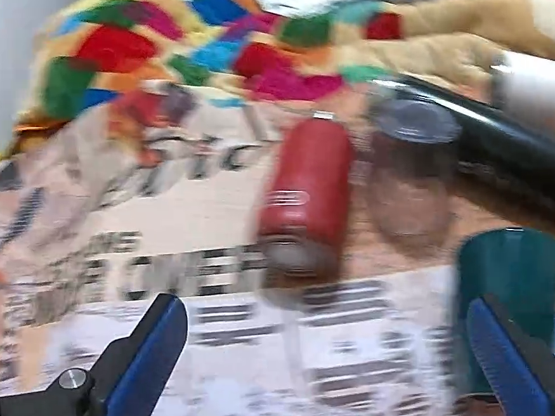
From the camera's view, compared with the red bottle at (307, 197), is the black flask at (510, 165) right or left?
(A) right
(B) left
Answer:
A
Given a maximum jaw aperture of 5.2 inches, is the red bottle at (307, 197) narrow enough to be grasped between the jaws?
(A) No
(B) Yes
Answer:
B
